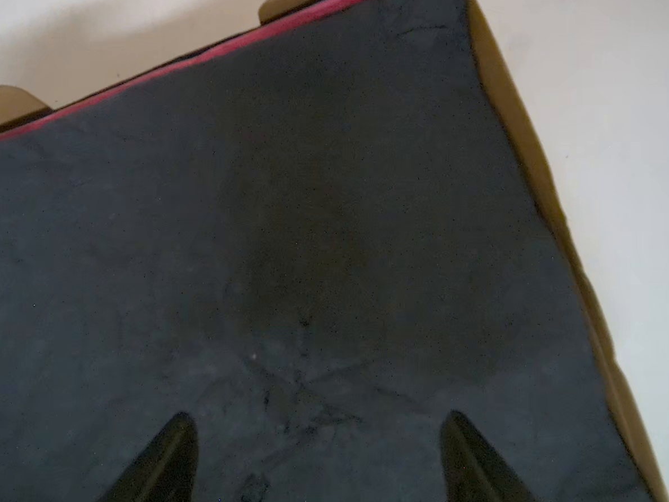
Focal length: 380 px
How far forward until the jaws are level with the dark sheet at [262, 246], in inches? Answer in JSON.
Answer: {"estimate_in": 1.7}
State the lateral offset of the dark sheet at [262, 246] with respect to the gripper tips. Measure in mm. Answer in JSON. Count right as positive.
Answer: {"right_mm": -18}
